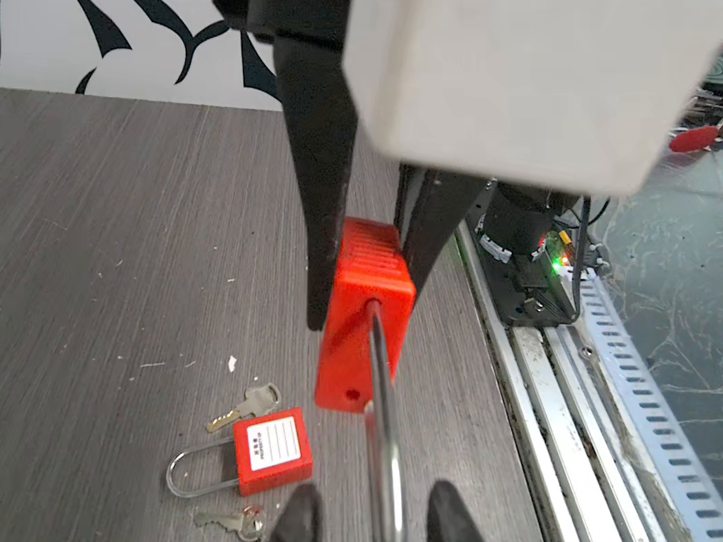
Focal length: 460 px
**In the OpenGL convention, where the camera looks down the negative z axis, which object has the more negative z value, the keys at pixel 249,405 or the lock at pixel 355,347?
(a) the keys
(b) the lock**
(a) the keys

**If pixel size alone were used to judge real size, would that method underestimate or overestimate the lock at pixel 355,347 relative to the keys at pixel 249,405?
(a) underestimate
(b) overestimate**
(b) overestimate

**Would telling the robot to swing its gripper rightward in the camera frame send it away from it or toward it, with respect to the keys at pixel 249,405?
(a) toward it
(b) away from it**
(b) away from it

